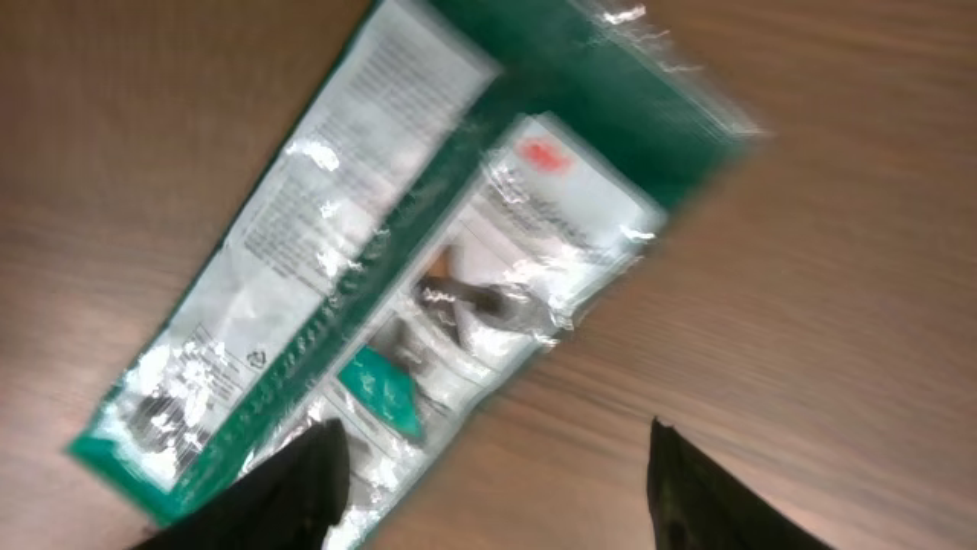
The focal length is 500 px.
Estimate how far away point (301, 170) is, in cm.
20.8
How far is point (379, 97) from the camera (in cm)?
19.9
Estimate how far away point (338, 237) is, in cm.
20.8
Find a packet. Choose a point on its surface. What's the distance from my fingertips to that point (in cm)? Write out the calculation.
Where the fingertips would meet: at (483, 455), depth ≈ 9.5 cm
Packet: at (504, 144), depth ≈ 18.9 cm
Forward = object depth − fingertip depth = 18.9 − 9.5 = 9.4 cm
Right of the fingertips ≈ 0.8 cm
Down from the fingertips ≈ -8.4 cm
Straight-line distance = √(forward² + right² + down²) = √(9.4² + 0.8² + (-8.4)²) = 12.6 cm
